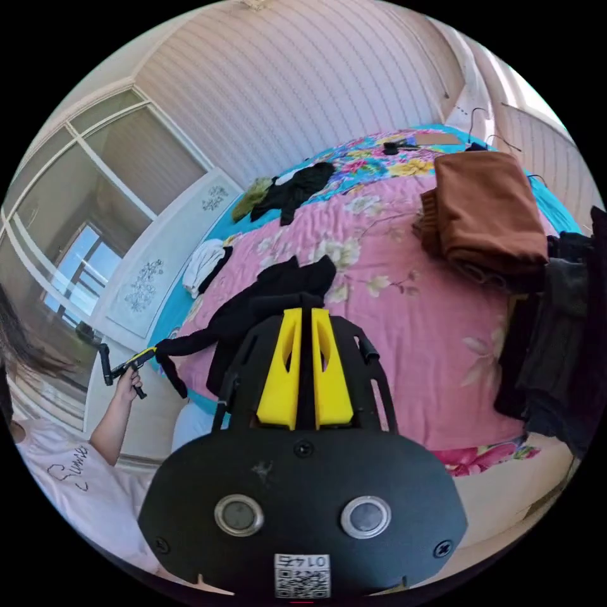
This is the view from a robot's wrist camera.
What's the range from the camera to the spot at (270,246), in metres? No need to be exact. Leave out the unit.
0.64
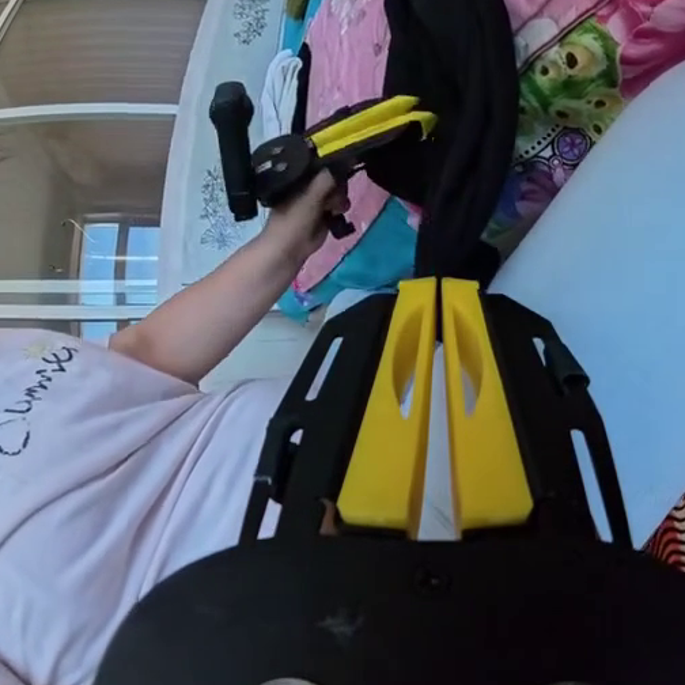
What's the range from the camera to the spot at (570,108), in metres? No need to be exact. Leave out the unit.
0.19
